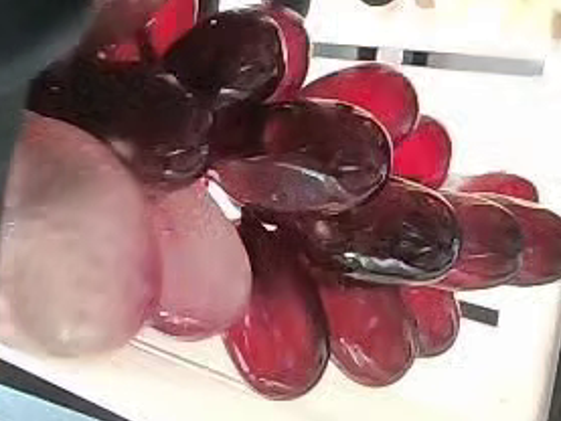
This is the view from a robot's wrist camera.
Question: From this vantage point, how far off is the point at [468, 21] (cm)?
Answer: Roughly 38.3 cm.

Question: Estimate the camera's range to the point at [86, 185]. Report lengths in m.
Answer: Roughly 0.102 m.

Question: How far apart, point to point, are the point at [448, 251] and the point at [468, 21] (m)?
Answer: Roughly 0.318 m.

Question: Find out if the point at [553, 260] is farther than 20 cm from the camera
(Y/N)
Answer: N.

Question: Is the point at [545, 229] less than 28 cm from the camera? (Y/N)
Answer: Y.

